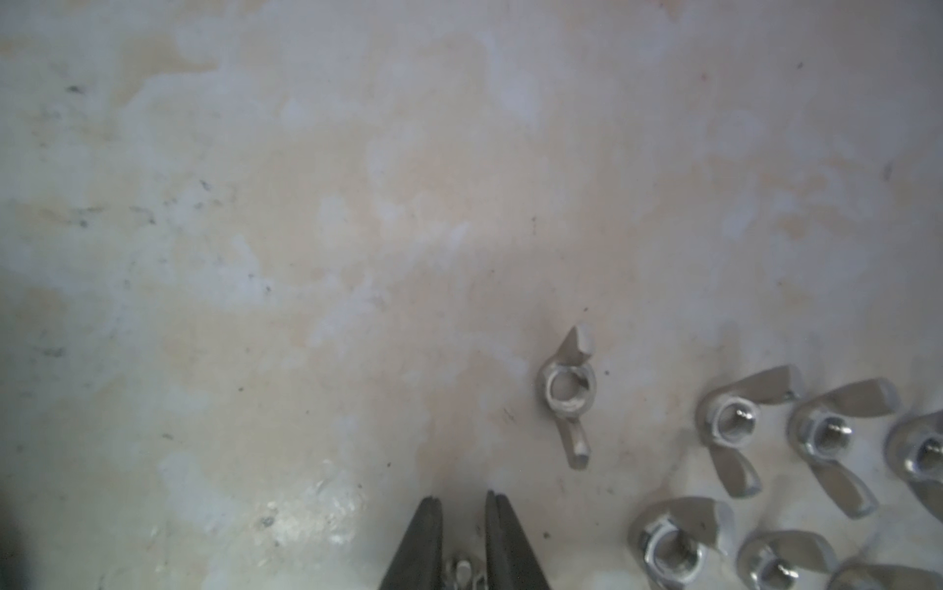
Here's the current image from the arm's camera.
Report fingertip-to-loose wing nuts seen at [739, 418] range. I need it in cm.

7.6 centimeters

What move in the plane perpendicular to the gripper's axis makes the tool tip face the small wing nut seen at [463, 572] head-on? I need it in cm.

left: 0.6 centimeters; down: 1.5 centimeters

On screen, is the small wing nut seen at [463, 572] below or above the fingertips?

below

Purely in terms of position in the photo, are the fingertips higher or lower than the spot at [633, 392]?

lower

